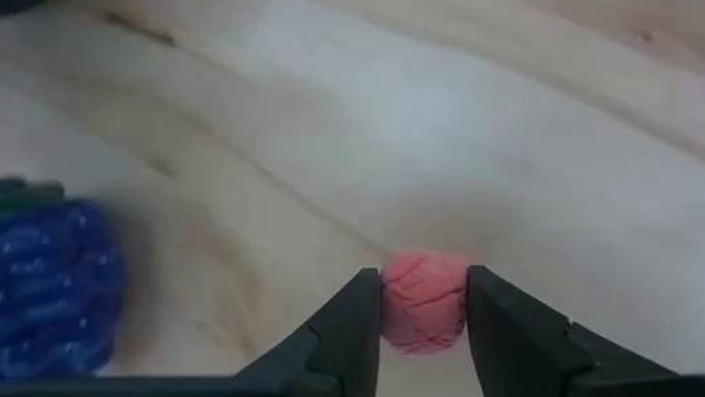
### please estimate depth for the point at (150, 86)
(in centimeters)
13.9

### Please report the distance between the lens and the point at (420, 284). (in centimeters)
9.9

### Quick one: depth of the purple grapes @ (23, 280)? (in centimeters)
10.3

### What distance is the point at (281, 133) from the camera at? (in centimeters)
13.0

